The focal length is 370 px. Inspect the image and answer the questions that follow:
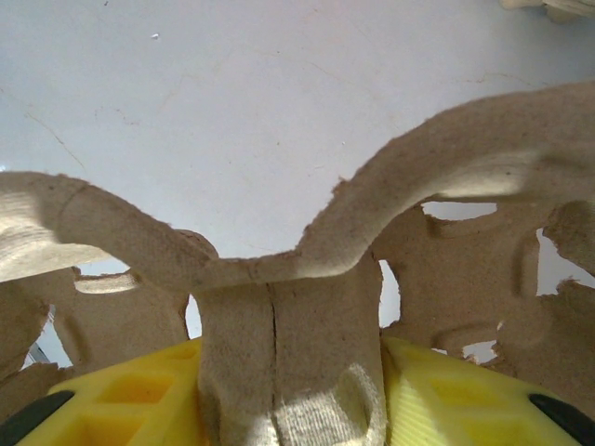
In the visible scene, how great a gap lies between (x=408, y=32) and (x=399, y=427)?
30.5 centimetres

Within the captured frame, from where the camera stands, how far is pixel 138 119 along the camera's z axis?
288 mm

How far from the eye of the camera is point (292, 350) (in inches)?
2.56

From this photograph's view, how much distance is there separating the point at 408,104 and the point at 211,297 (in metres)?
0.268

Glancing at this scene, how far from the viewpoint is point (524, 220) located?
3.44 inches

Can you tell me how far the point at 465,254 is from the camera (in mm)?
90

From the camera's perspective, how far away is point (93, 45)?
11.48 inches

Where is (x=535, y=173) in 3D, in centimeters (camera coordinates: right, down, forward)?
(4.4, -0.9, 6.7)

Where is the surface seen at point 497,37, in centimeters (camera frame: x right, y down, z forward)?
(16.4, -15.1, 29.4)

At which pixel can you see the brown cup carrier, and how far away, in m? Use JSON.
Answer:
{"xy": [418, 177], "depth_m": 0.062}

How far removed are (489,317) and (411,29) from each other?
0.274 m

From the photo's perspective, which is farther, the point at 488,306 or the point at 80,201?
the point at 488,306

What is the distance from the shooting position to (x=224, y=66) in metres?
0.291

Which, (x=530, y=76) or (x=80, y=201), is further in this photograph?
(x=530, y=76)

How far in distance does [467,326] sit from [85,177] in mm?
290

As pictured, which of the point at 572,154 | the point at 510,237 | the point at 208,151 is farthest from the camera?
the point at 208,151

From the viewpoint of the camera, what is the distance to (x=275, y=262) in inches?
2.60

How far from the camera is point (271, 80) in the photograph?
0.290 meters
